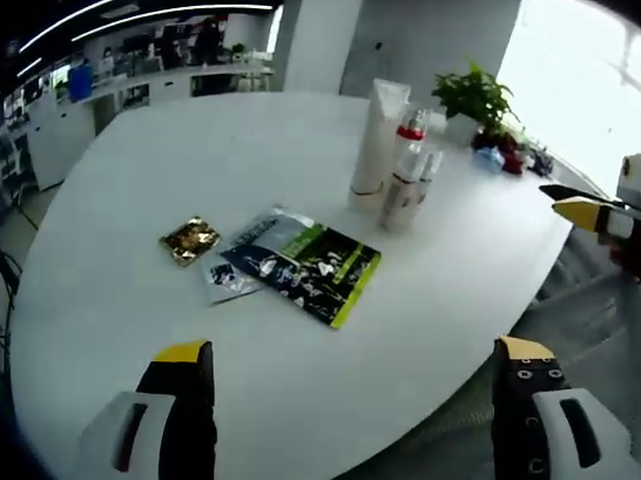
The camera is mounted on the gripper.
> Is the point at (355, 99) more remote from the camera than the point at (356, 204)?
Yep
> Tell me: the point at (179, 296) or the point at (215, 80), which is nearer the camera?
The point at (179, 296)
> Estimate depth: the point at (375, 441).
5.5 inches
> The point at (168, 332) or the point at (196, 142), which one's closer?
The point at (168, 332)
> Give me the direct distance from the point at (168, 332) to the point at (179, 296).
1.6 inches
> how far is it the point at (356, 204) to the point at (375, 441)
11.3 inches
